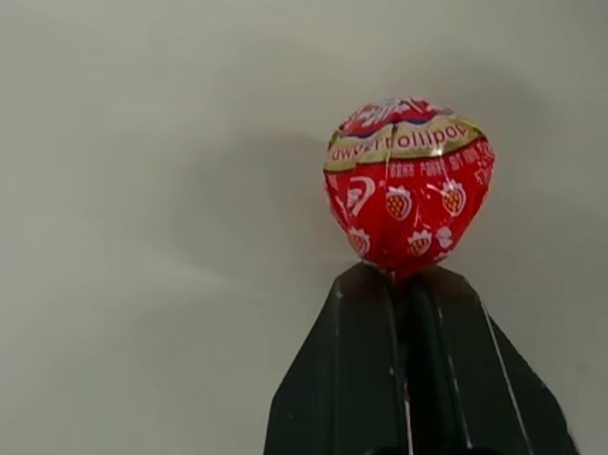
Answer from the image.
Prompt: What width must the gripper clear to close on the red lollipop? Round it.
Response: 3 cm

